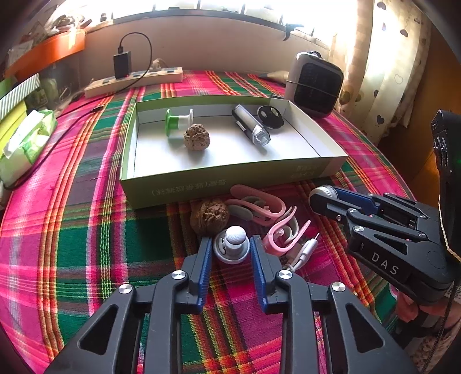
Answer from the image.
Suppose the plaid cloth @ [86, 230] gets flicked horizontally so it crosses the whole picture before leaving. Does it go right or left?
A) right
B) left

A

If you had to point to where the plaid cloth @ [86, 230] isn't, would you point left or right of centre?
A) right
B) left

A

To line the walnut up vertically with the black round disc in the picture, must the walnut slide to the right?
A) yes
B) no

A

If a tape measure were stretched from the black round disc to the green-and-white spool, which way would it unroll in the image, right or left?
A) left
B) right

A

